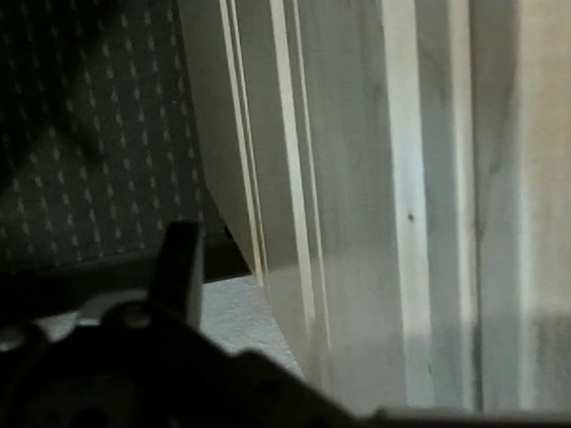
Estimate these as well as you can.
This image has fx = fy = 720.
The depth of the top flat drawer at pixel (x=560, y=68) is 15 centimeters.
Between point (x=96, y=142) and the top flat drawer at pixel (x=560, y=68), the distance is 73 centimeters.
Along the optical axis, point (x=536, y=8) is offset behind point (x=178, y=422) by 4 centimeters.
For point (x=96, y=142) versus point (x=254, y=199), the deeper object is point (x=96, y=142).
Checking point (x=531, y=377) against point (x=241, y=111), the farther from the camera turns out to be point (x=241, y=111).
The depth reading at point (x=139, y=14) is 78 centimeters.
